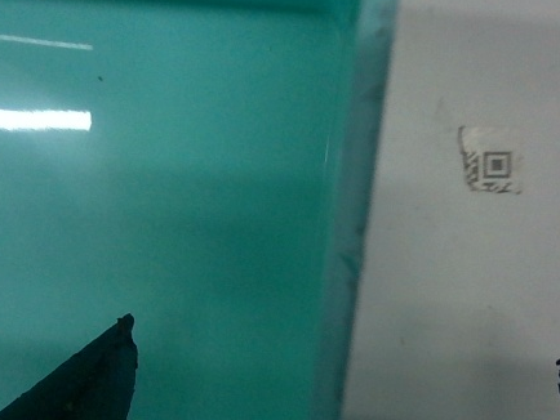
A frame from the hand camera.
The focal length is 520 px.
Say the depth of the small square code sticker seen at (496, 164). [inches] A rough figure will do.
Answer:
6 inches.
Exercise: find the lateral displacement from the fingertips to the small square code sticker seen at (496, 164). [inches] A rough figure will do.
Answer:
Right: 2 inches.
